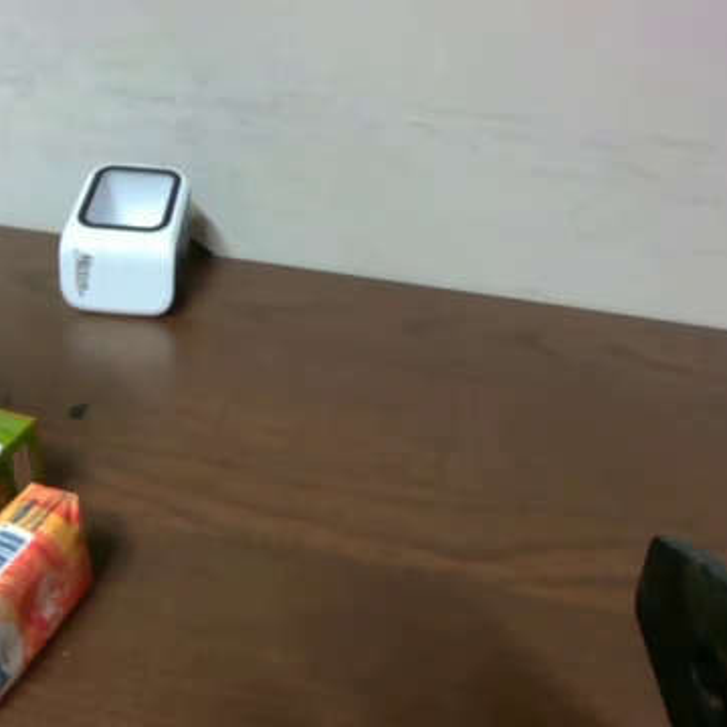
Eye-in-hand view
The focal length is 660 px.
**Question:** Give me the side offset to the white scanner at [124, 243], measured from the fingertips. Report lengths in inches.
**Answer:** left: 5.2 inches

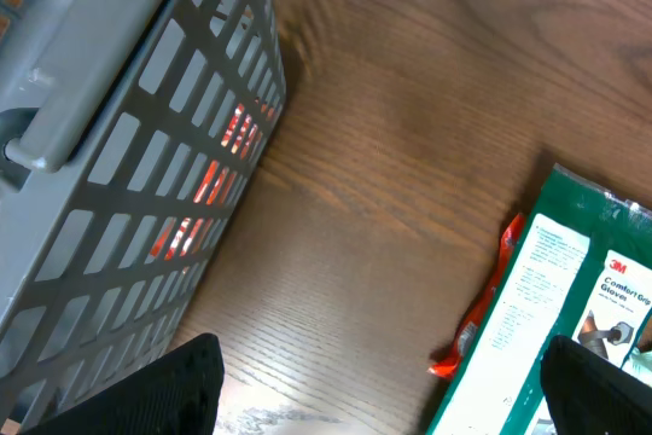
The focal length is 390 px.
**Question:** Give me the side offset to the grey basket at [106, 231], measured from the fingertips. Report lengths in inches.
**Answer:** left: 4.2 inches

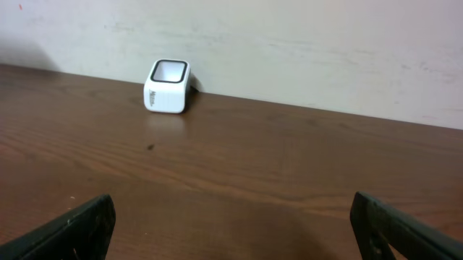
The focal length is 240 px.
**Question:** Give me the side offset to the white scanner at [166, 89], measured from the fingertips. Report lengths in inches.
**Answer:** left: 5.2 inches

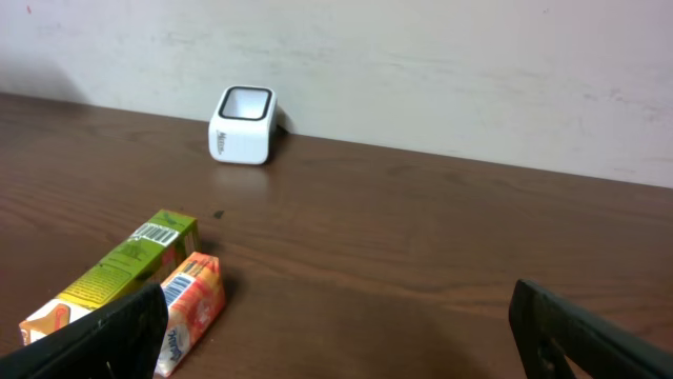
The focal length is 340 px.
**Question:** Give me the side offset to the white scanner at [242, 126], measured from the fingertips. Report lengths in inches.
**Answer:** left: 5.2 inches

